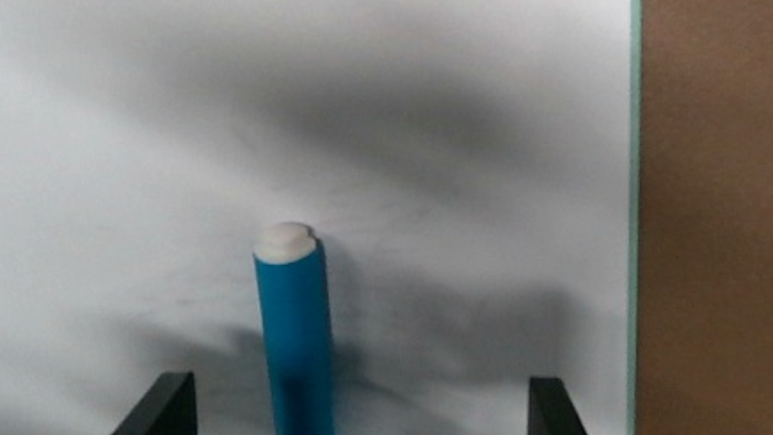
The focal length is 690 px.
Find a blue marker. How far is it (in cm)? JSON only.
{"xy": [288, 253], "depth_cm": 16.9}
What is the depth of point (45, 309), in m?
0.184
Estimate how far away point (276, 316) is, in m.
0.170
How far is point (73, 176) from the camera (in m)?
0.176
